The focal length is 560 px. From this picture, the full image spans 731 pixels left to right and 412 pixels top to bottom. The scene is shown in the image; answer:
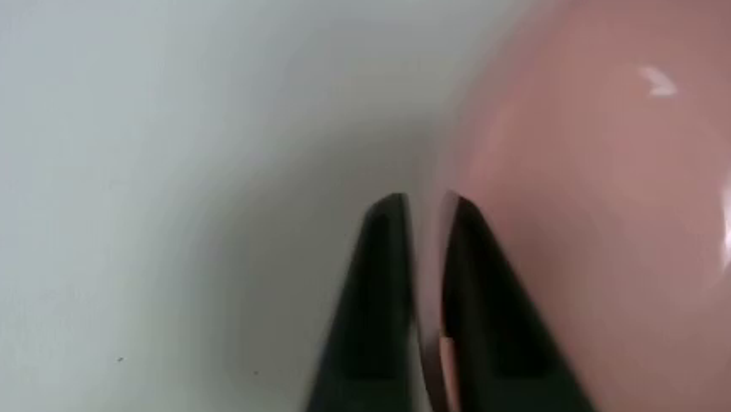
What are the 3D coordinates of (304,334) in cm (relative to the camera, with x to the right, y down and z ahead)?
(-1.9, 4.1, 17.2)

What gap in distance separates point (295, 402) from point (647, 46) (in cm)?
13.7

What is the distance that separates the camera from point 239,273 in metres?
0.175

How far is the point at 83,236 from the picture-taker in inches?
6.80

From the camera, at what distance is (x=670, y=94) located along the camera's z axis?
0.138 metres

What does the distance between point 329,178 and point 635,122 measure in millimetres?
93

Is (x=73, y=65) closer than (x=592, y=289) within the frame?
No

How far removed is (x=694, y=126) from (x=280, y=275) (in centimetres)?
12.4

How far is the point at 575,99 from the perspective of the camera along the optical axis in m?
0.138

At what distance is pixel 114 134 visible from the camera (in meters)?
0.181

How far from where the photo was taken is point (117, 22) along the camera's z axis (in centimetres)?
19.0

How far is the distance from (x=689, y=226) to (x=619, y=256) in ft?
0.068

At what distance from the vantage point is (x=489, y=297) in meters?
0.090

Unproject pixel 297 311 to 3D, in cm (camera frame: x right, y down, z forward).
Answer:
(-2.1, 3.3, 17.4)

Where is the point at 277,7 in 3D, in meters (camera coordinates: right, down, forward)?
(-0.030, -0.068, 0.198)

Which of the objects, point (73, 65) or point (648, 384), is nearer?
point (648, 384)

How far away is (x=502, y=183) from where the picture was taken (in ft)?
0.452

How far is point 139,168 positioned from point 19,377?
2.80 inches

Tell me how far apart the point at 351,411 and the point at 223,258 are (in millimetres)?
114

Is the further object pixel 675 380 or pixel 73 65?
pixel 73 65

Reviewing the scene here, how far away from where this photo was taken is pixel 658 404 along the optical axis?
0.477 ft

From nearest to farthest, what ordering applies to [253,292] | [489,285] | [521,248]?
[489,285] → [521,248] → [253,292]

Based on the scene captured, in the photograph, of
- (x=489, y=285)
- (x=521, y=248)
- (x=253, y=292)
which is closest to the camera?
(x=489, y=285)
